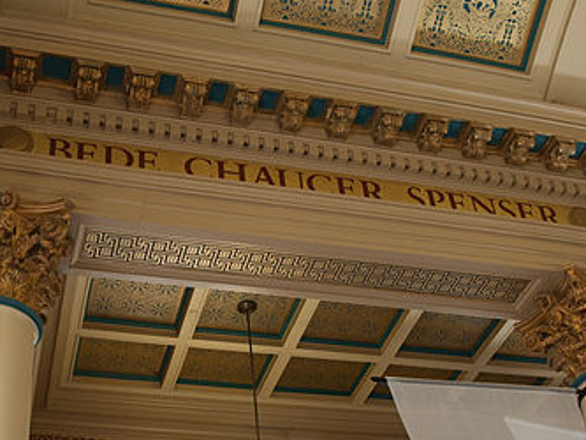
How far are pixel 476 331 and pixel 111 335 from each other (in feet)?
9.43

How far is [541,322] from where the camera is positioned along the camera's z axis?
18.8ft

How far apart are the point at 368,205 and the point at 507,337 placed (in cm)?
241

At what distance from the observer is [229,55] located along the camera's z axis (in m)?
5.29

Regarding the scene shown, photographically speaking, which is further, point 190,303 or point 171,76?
point 190,303

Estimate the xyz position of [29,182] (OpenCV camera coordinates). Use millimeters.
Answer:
(-1412, -200, 4927)

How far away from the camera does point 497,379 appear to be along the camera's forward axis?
7862mm

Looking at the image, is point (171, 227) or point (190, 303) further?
point (190, 303)

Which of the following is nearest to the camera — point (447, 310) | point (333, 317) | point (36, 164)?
point (36, 164)

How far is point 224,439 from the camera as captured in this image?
783 cm

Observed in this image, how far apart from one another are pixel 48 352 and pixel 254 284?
220cm

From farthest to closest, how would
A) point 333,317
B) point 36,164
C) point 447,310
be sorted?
1. point 333,317
2. point 447,310
3. point 36,164

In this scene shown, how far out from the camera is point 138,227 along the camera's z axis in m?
5.03

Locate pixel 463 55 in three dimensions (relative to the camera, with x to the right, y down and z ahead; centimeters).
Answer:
(102, -98, 576)

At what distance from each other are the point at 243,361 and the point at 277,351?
39 cm

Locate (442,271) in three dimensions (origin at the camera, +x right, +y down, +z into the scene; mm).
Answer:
(909, 323, 5695)

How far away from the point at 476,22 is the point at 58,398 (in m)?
4.25

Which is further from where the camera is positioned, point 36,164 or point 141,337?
point 141,337

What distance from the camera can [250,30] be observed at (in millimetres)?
5403

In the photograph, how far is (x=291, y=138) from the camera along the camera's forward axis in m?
5.56

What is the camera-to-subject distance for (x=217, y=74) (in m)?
5.32

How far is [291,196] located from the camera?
17.7 ft

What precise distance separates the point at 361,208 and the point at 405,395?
4.04 ft
